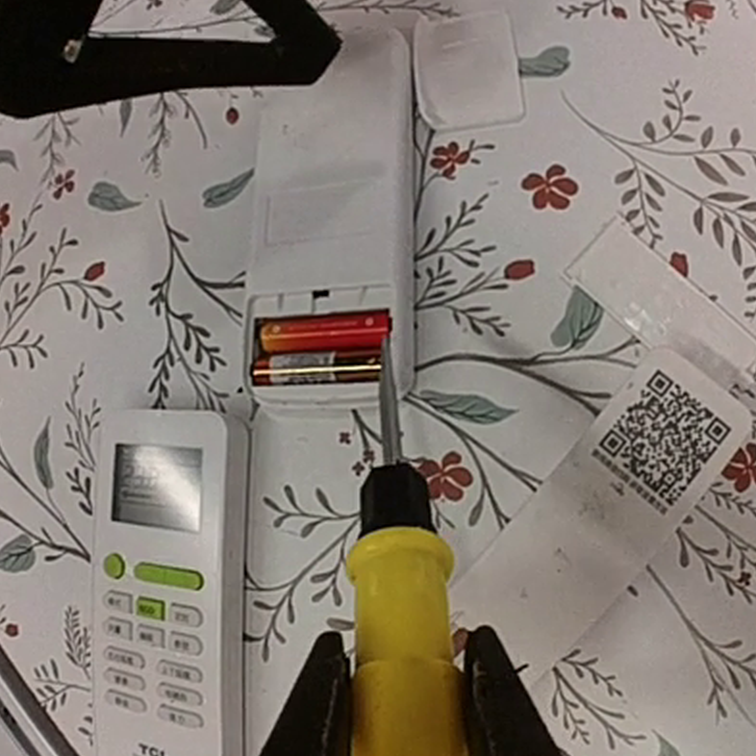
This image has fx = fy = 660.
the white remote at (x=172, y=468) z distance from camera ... 8in
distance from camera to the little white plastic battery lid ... 9in
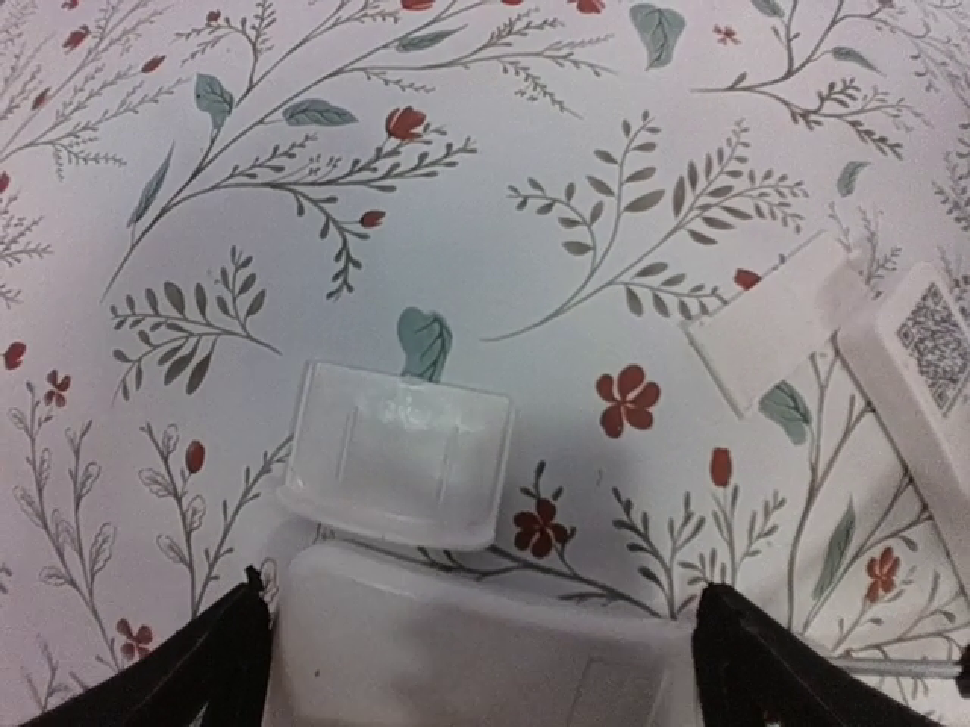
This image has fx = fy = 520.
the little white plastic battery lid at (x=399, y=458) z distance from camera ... 5in
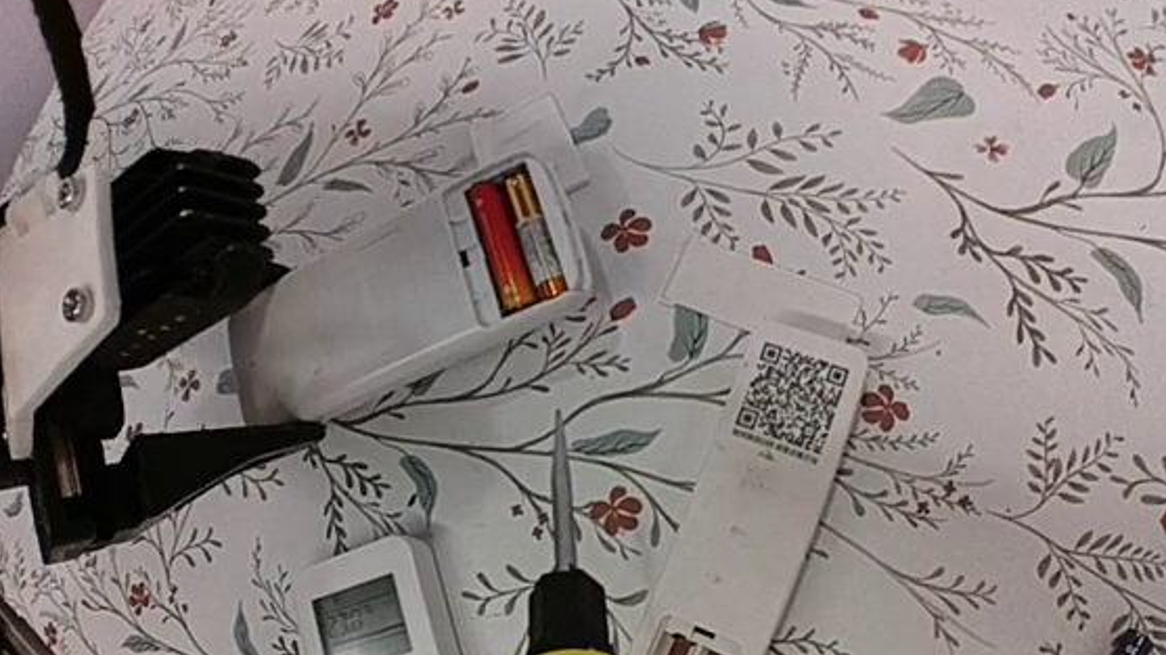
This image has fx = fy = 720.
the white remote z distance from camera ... 9in
